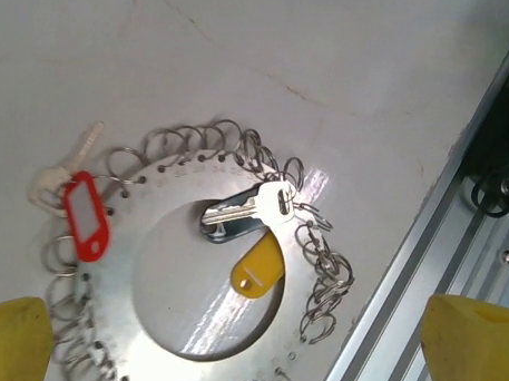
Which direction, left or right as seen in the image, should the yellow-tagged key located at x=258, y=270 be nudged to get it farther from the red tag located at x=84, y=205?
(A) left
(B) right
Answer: B
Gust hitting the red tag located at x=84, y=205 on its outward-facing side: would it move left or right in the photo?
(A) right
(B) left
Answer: A
